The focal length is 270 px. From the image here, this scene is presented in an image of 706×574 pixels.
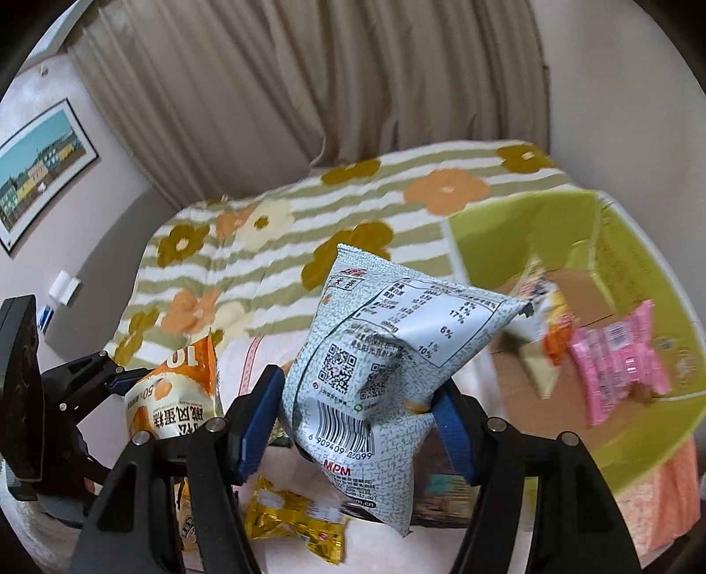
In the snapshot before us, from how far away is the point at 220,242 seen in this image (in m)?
1.092

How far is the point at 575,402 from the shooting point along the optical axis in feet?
0.688

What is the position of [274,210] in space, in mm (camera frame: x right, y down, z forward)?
(-330, -382, 1049)

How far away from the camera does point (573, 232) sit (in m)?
0.271

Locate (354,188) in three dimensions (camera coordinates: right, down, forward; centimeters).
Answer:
(0.5, -44.6, 99.1)

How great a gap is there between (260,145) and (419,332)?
1470 mm

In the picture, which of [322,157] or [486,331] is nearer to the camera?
[486,331]

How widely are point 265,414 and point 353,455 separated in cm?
3.3

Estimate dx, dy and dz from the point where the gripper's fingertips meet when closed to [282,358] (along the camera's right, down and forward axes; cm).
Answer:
(-11.0, 4.8, 26.4)

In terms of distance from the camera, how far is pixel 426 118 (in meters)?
1.023

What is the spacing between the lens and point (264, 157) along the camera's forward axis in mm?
1240

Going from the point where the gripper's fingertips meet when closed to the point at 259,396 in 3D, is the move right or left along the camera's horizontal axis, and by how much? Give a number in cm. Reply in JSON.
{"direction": "left", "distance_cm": 3.3}

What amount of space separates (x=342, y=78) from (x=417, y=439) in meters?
1.300

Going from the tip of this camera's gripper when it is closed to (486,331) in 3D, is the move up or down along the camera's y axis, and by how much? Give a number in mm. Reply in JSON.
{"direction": "up", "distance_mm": 28}

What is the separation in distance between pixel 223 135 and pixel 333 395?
1.535 m

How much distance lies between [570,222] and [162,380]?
463 mm

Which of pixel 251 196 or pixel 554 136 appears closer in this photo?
pixel 554 136

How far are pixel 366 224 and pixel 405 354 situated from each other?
2.608 ft

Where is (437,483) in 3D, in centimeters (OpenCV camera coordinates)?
(6.6, 14.2, 16.9)

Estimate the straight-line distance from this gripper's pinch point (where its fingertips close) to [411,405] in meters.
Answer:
0.046

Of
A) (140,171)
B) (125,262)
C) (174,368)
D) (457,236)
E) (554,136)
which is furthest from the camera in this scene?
(140,171)

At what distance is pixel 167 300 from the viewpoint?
33.17 inches

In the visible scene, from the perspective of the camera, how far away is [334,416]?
0.272 ft

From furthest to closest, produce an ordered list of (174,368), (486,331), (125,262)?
(125,262), (174,368), (486,331)

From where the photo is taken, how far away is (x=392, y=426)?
3.27 inches

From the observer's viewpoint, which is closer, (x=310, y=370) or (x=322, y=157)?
(x=310, y=370)

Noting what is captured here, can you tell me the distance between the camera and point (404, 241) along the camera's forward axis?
742 millimetres
